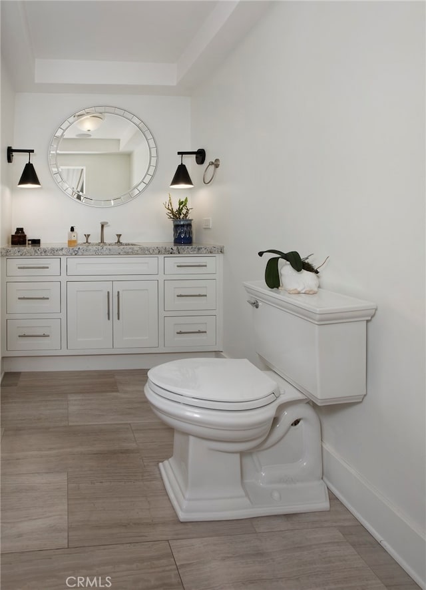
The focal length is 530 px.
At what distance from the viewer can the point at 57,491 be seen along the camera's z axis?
2.03 metres

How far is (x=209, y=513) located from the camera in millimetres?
1864

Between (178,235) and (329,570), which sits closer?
(329,570)

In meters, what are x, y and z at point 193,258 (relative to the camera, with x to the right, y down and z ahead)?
(-0.14, -0.26, 3.76)

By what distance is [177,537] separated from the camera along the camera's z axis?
1.75 metres

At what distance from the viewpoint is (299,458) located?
2.06 m

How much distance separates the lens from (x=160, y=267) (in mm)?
3738

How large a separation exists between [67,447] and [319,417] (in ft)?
3.81

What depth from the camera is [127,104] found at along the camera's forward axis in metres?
4.33

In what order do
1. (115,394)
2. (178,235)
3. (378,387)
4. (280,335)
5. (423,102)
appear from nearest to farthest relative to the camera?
(423,102) < (378,387) < (280,335) < (115,394) < (178,235)

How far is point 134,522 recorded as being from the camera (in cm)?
183

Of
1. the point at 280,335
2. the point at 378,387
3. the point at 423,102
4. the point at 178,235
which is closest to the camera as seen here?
the point at 423,102

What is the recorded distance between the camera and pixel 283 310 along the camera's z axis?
203 centimetres

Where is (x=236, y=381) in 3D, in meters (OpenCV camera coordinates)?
(0.09, 0.31, 1.92)

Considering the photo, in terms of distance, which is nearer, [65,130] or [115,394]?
[115,394]

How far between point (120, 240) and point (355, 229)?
9.25 ft

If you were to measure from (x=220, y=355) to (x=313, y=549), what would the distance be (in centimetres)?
219

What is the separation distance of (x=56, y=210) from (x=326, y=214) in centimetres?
280

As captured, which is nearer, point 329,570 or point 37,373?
point 329,570

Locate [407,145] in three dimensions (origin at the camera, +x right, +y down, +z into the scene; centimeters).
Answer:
(57, -44, 156)

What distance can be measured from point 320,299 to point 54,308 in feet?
7.55

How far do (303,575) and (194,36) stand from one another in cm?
314

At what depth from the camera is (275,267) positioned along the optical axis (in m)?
2.21
